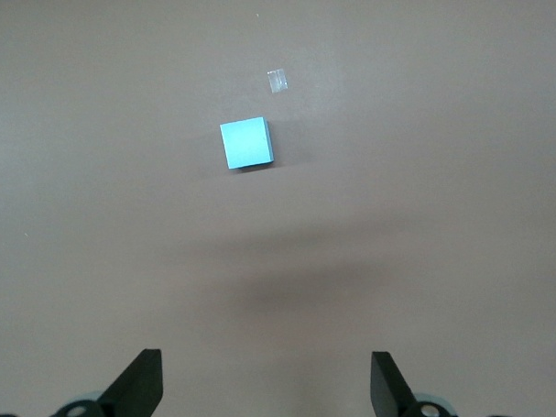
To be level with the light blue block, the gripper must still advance 34.9 centimeters.
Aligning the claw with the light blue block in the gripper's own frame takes 5.3 centimeters left and 15.3 centimeters up.
